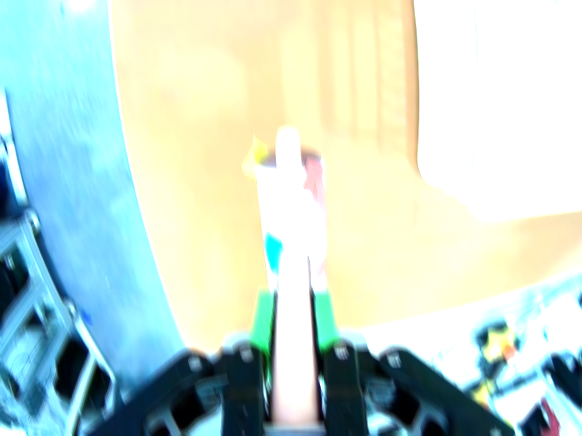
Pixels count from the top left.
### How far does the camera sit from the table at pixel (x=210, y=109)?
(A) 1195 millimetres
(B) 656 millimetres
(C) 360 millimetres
C

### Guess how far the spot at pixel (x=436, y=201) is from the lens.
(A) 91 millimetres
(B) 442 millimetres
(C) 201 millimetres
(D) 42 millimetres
B

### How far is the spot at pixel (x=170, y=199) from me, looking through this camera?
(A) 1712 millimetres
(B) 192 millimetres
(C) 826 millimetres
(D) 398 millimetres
D

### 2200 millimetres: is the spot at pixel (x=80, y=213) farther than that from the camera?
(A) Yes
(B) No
B

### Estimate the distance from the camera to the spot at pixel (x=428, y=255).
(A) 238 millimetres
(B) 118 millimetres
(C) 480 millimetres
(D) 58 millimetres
C

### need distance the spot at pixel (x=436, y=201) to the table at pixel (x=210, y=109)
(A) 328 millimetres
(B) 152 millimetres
A

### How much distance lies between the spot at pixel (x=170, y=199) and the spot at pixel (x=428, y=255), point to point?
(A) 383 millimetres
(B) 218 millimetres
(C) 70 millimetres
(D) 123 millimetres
A

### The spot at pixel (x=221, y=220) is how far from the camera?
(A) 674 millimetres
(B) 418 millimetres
B

